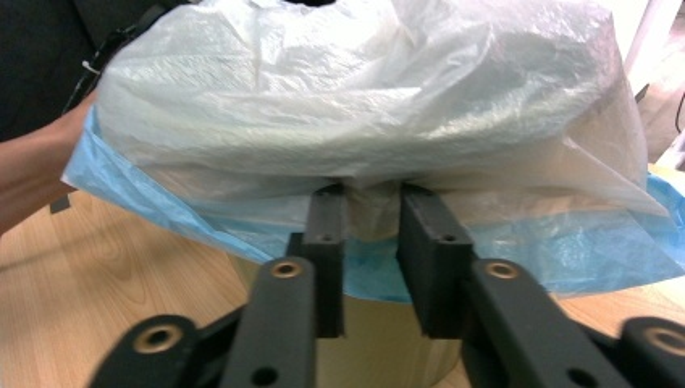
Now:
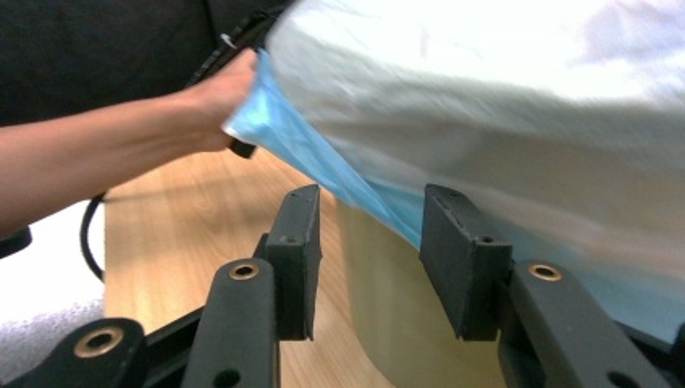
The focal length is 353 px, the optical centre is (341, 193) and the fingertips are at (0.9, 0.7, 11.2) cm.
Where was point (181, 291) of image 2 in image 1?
[92, 351]
